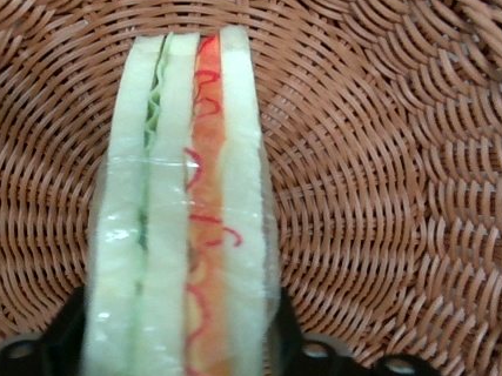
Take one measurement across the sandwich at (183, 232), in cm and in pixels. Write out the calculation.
True size ≈ 5.6 cm
Opposite edges: (90, 227), (276, 237)
Size in pixels = √((276 − 90)² + (237 − 227)²) = 186 px
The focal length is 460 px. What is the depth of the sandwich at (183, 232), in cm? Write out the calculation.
Depth = focal length × true size / size in pixels = 460 × 5.6 / 186 = 13.8 cm
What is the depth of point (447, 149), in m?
0.194
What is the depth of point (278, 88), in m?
0.199
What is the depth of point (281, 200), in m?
0.210
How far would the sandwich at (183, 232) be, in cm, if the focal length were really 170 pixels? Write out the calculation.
Depth = focal length × true size / size in pixels = 170 × 5.6 / 186 = 5.1 cm
